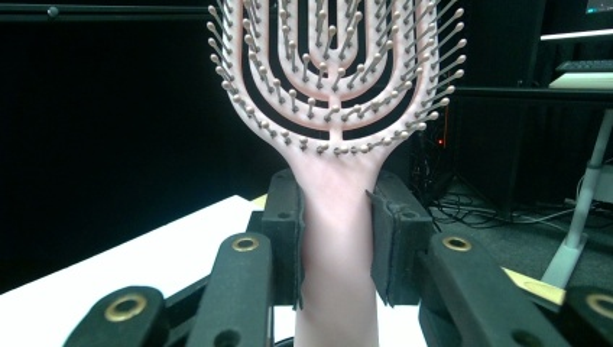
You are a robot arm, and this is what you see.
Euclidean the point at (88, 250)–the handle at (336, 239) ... 1099 millimetres
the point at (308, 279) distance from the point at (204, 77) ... 1082 millimetres
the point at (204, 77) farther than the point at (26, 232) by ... 224 millimetres
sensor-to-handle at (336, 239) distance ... 88 millimetres
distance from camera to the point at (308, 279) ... 91 millimetres
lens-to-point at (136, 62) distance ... 916 millimetres
